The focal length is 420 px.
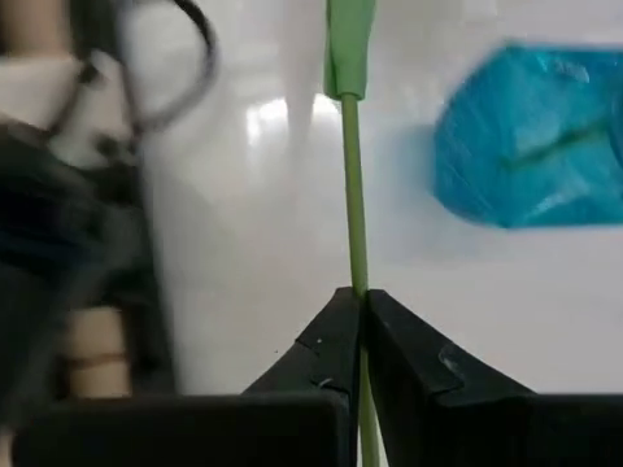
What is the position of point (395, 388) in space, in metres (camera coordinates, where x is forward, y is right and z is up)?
(0.075, 0.015, -0.028)

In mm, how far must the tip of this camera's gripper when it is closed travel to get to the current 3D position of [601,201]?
99

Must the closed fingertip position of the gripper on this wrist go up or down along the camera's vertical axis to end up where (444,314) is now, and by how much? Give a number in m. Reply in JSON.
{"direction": "down", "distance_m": 0.028}

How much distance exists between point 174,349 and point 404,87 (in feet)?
0.617

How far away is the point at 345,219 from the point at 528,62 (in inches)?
4.75

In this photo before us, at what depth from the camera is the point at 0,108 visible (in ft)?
0.613

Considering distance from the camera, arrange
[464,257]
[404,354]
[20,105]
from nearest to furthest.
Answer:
[404,354]
[20,105]
[464,257]

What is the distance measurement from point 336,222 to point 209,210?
0.223 ft

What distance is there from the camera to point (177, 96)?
215 millimetres

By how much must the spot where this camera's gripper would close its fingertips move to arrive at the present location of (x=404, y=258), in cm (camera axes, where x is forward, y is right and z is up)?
(13.0, 4.0, 0.6)

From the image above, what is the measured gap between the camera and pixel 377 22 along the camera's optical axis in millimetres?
225

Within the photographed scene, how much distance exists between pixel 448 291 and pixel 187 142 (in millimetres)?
167

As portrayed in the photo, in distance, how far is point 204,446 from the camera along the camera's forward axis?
0.120ft

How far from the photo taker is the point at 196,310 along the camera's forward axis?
0.735ft

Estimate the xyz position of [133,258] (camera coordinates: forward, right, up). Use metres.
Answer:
(0.202, -0.085, -0.012)

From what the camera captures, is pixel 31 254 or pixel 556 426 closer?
pixel 556 426

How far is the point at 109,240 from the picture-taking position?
17.8cm

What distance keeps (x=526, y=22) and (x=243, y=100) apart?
0.167 meters

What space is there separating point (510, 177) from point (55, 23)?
20.3cm

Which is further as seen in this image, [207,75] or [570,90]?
[207,75]

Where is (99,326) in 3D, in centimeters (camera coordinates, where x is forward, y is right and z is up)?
(19.7, -9.9, -4.3)

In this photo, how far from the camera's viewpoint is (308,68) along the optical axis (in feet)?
0.728

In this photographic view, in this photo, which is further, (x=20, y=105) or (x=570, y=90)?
(x=20, y=105)

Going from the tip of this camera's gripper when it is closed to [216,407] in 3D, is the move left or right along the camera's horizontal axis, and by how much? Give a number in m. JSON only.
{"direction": "left", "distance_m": 0.021}

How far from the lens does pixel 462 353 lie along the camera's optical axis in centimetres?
7.1

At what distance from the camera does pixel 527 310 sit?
252mm

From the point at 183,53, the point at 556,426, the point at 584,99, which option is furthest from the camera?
the point at 183,53
